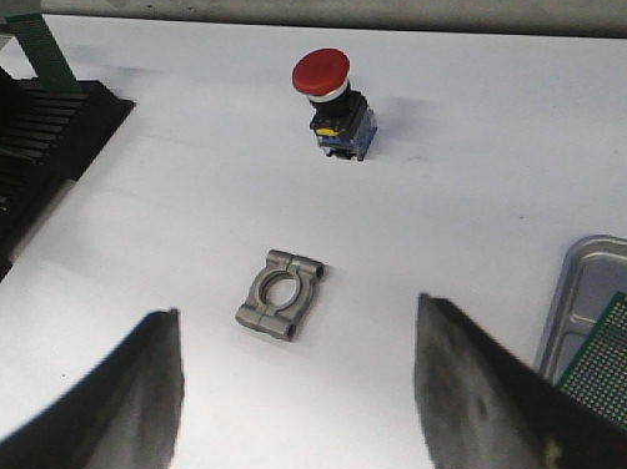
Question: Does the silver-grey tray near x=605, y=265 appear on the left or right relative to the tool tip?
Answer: right

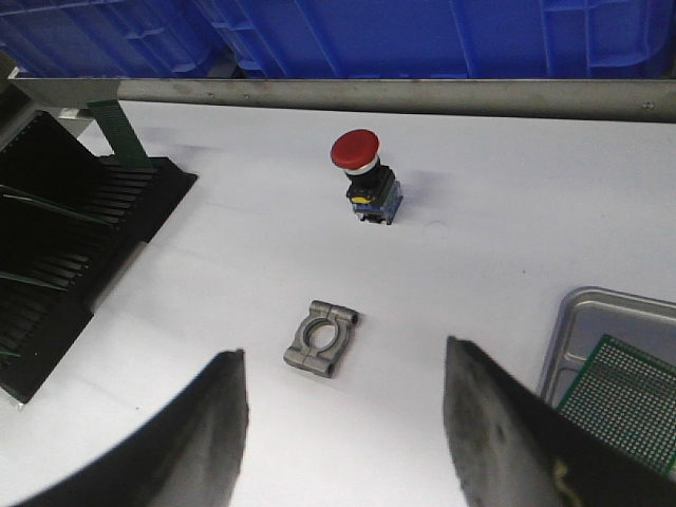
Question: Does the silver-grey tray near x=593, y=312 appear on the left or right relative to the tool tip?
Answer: right

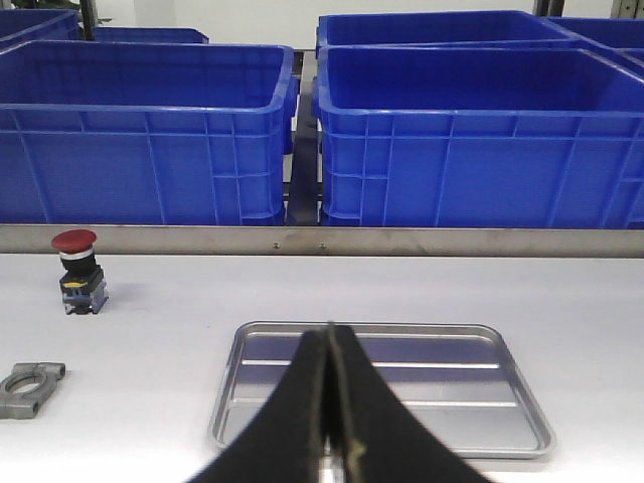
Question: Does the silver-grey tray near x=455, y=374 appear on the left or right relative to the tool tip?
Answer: right

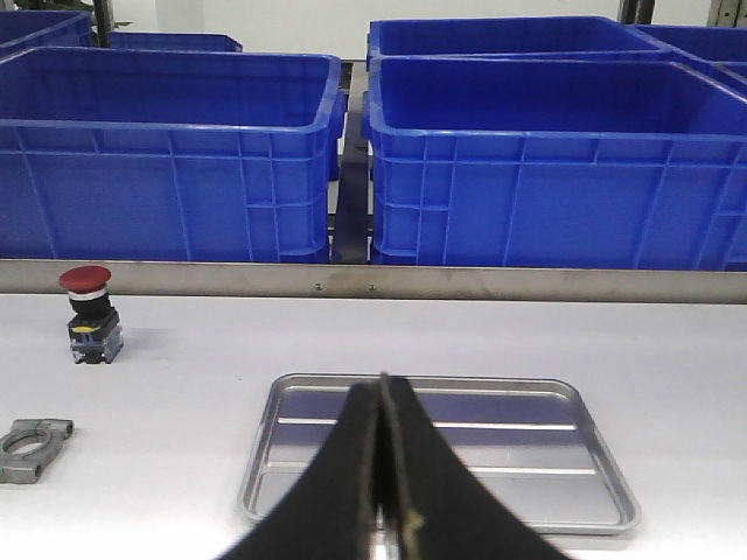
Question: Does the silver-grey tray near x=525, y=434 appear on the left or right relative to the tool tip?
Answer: right

